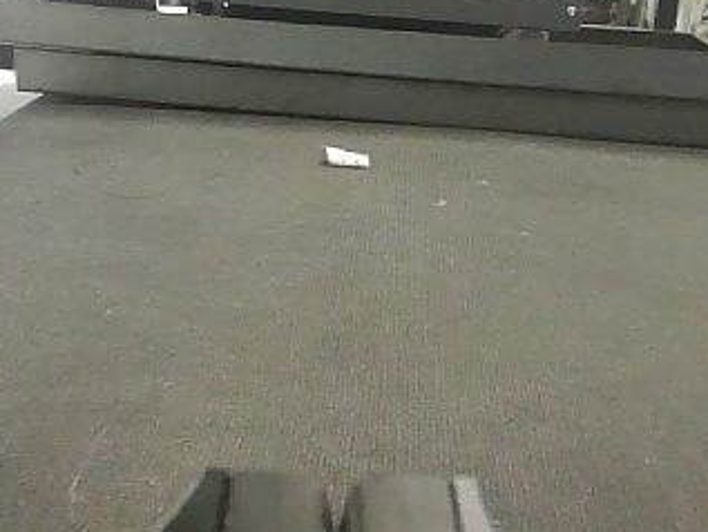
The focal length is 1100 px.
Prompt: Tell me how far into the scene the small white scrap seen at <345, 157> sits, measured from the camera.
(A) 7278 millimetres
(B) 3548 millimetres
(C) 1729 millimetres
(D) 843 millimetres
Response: (D)

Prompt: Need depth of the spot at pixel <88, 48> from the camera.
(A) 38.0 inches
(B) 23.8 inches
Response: (A)

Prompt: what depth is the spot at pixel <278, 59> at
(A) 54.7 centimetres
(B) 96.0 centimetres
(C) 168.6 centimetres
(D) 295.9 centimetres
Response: (B)

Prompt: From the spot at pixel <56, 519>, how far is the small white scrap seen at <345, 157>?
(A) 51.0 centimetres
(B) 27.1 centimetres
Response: (A)

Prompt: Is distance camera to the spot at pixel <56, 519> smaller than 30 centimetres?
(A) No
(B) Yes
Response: (A)

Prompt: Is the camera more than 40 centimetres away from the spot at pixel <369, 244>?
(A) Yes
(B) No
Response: (A)

